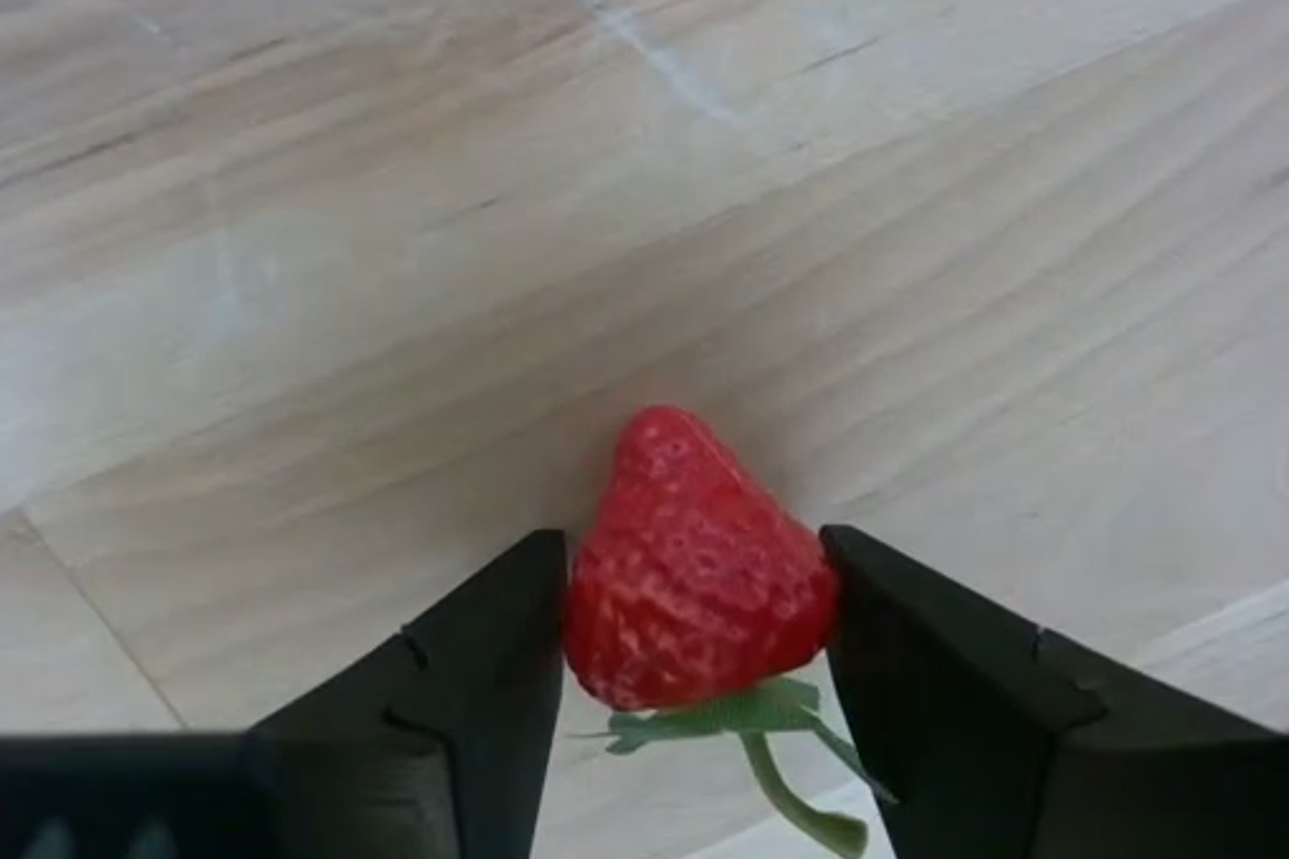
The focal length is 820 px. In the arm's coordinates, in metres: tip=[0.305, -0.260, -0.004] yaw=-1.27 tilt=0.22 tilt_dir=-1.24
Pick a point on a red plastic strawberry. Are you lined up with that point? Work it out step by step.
Red plastic strawberry: pixel (692, 558)
Going straight down, the gripper lands at: (697, 569)
Gap right in the picture ≈ -0.007 m
Gap up in the picture ≈ 0.013 m
Picture right, in the arm's axes = (cos(yaw), sin(yaw)) = (cos(-1.27), sin(-1.27)) = (0.296, -0.955)
Picture up, in the arm's axes = (-sin(yaw), cos(yaw)) = (0.955, 0.296)
Move = gap right × picture right + gap up × picture up = -0.007 × (0.296, -0.955) + 0.013 × (0.955, 0.296) = (0.010, 0.011) m
Target = tip + move = (0.305, -0.260) + (0.010, 0.011) = (0.315, -0.249) m
Distance to move = √(0.010² + 0.011²) = 0.015 m
Lined up (within 0.02 m)? 0.015 < 0.02, so yes
